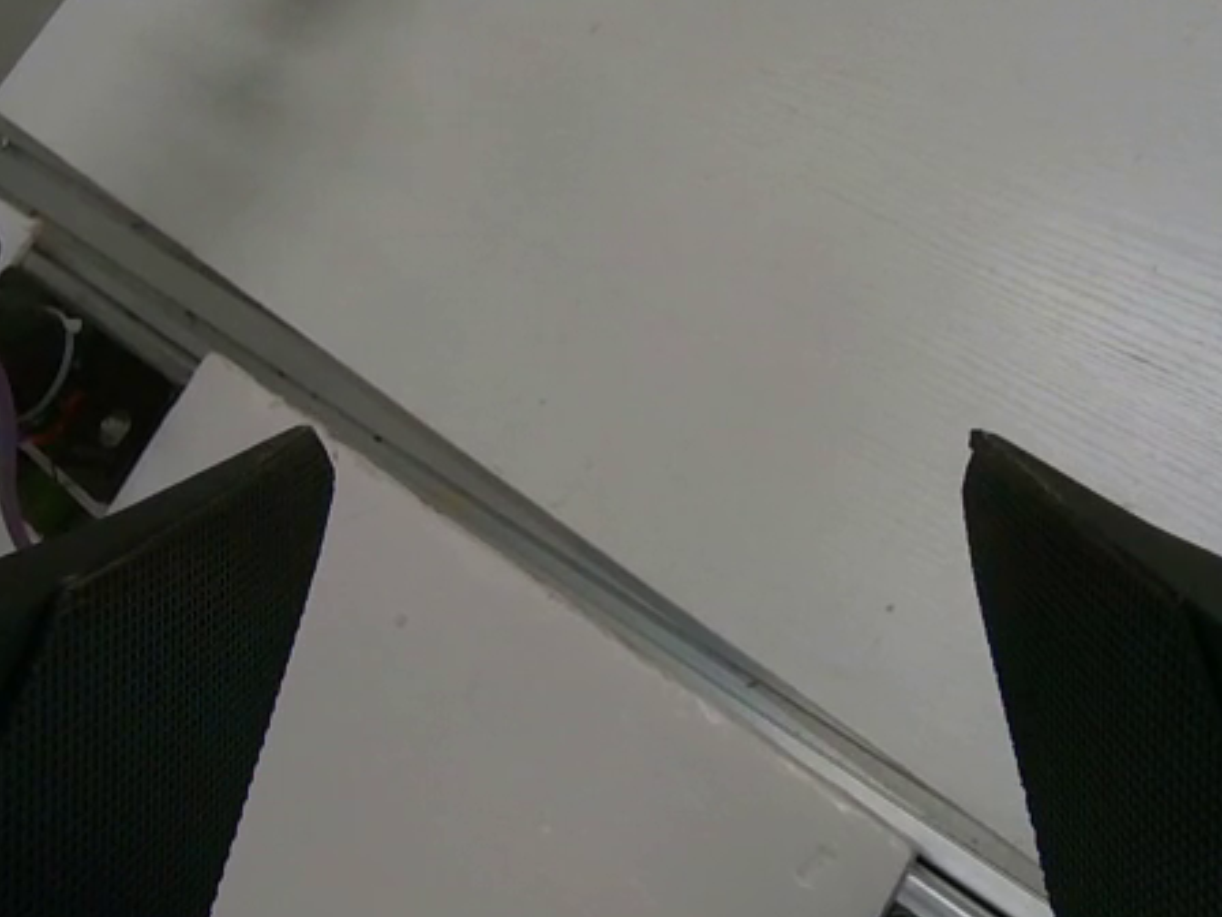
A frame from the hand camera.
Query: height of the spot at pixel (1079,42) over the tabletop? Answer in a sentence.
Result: It's 0.000 m up.
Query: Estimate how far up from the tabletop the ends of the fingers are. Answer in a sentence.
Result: I'd estimate 0.232 m.
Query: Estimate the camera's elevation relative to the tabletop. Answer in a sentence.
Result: The camera is at 0.361 m.
